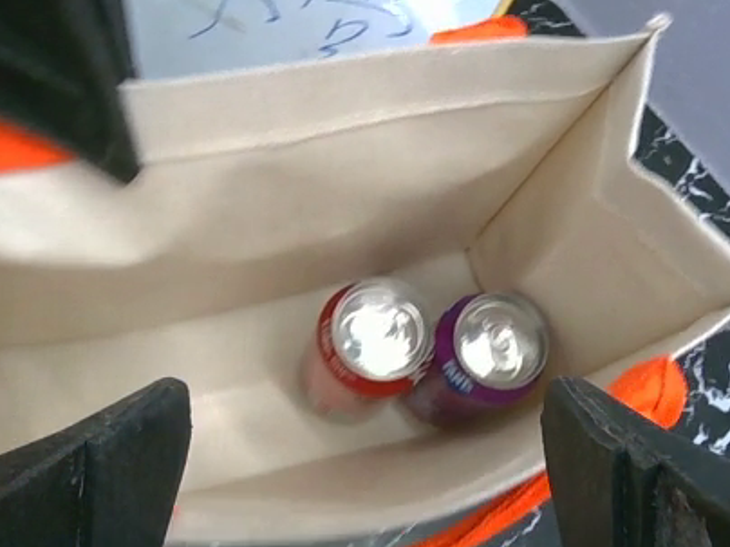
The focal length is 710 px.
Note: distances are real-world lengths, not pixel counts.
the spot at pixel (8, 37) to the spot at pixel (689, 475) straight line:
22.1 centimeters.
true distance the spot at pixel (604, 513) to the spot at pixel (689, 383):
47.0 centimeters.
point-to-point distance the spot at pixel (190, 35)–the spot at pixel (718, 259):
35.8 centimeters.
